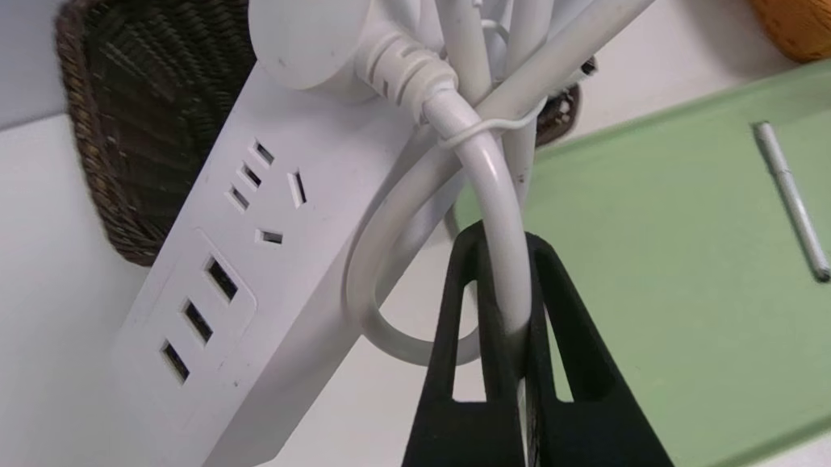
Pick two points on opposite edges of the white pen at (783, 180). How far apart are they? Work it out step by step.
Actual span ≈ 13.7 cm
Edge pixels: (759, 123), (827, 281)
Span in the image = sqrt((827 - 759)^2 + (281 - 123)^2) = 172 px
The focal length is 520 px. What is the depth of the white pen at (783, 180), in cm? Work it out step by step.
Depth = focal length * actual span / span in the image = 520 * 13.7 / 172 = 41.4 cm
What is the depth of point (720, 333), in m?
0.39
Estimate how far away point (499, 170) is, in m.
0.12
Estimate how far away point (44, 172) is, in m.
0.41
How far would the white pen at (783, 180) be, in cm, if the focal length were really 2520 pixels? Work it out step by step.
Depth = focal length * actual span / span in the image = 2520 * 13.7 / 172 = 200.7 cm
